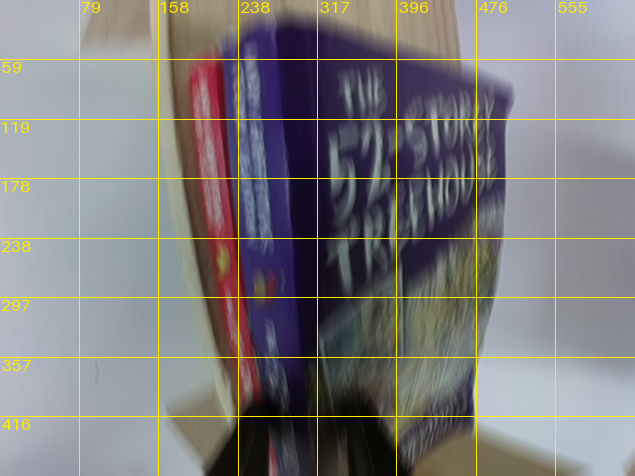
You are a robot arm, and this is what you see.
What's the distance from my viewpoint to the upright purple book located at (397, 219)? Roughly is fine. Relative to the camera, the upright purple book located at (397, 219) sits at a depth of 91 mm.
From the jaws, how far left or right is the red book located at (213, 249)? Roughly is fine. The left-right offset of the red book located at (213, 249) with respect to the end effector is 26 mm left.
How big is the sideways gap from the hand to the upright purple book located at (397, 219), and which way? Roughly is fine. The arm's lateral step to align the jaws with the upright purple book located at (397, 219) is 25 mm right.
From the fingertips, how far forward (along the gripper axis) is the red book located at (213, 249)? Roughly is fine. The gripper's remaining advance to be level with the red book located at (213, 249) is 22 mm.
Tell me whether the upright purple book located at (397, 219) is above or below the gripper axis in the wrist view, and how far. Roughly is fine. The up/down offset of the upright purple book located at (397, 219) from the tool axis, in the gripper's own frame, is 52 mm up.
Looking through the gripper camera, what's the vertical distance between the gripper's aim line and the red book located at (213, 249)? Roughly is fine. To bring the jaws onto the red book located at (213, 249) vertically in the wrist view, the gripper should travel 44 mm up.
